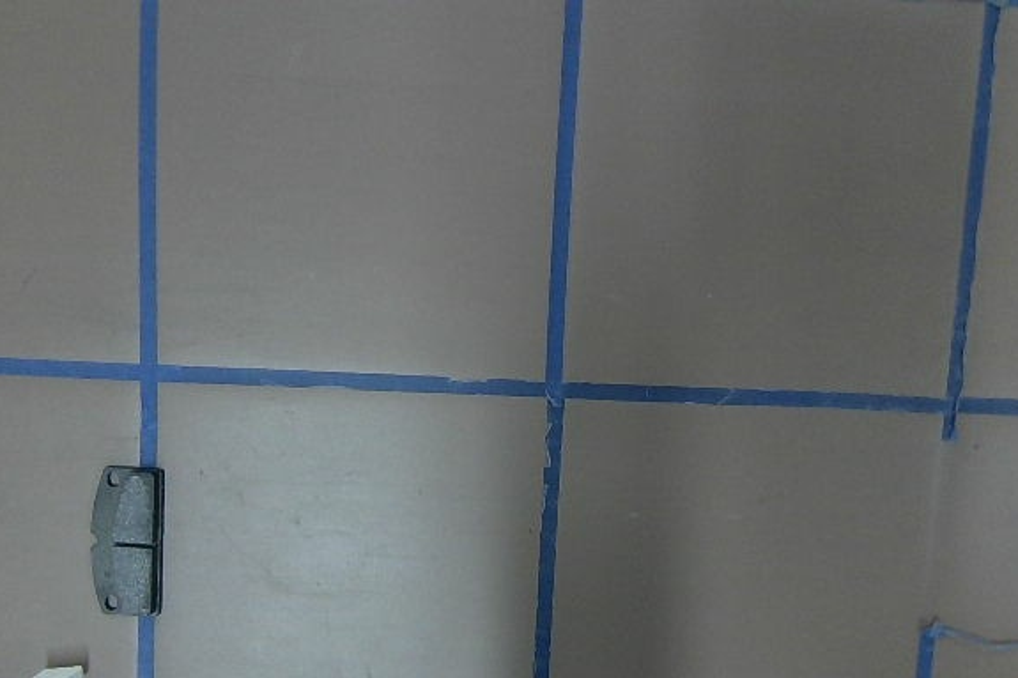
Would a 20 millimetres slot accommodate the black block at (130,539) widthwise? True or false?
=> false
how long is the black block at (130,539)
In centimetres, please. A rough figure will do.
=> 9 centimetres
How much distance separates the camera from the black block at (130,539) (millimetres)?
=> 492 millimetres
